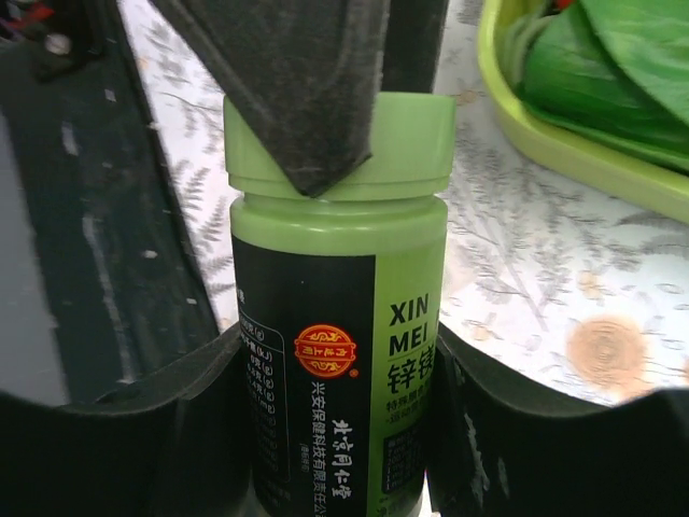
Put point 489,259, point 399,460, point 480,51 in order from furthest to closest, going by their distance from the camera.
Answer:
point 489,259
point 480,51
point 399,460

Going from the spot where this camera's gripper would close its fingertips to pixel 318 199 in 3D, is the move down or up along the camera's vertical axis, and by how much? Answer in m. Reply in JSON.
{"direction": "up", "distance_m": 0.031}

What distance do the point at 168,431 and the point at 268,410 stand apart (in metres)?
0.032

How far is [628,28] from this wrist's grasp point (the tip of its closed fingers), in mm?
164

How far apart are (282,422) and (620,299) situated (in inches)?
10.10

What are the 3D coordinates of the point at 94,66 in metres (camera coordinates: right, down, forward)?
(-0.220, -0.173, 0.367)

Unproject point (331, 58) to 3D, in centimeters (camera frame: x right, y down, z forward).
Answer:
(-0.2, -2.8, 5.9)

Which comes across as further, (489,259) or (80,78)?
(80,78)

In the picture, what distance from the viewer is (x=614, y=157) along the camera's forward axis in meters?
0.203

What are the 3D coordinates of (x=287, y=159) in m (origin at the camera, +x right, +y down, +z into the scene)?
(-0.009, -0.016, 0.067)

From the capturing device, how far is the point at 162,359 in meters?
0.312

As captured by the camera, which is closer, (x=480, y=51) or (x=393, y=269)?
(x=393, y=269)

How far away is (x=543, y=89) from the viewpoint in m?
0.200

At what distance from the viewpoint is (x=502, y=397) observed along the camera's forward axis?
7.3 cm

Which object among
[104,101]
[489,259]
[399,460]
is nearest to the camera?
[399,460]

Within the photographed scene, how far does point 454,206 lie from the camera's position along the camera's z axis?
0.293 metres

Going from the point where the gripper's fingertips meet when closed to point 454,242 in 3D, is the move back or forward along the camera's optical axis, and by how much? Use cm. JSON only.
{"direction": "forward", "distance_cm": 14.0}

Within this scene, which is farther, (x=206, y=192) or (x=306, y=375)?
(x=206, y=192)

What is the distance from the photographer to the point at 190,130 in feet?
1.107

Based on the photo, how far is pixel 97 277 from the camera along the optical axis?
330mm

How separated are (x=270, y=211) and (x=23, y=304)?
0.359 m

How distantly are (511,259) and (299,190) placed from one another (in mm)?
243

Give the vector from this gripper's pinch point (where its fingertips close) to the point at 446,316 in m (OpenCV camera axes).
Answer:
(0.069, 0.016, 0.133)

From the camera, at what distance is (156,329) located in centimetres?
31.7

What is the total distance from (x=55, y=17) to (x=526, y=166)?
42.3 cm

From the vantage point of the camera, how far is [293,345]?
8.5 centimetres

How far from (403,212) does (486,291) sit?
0.716 feet
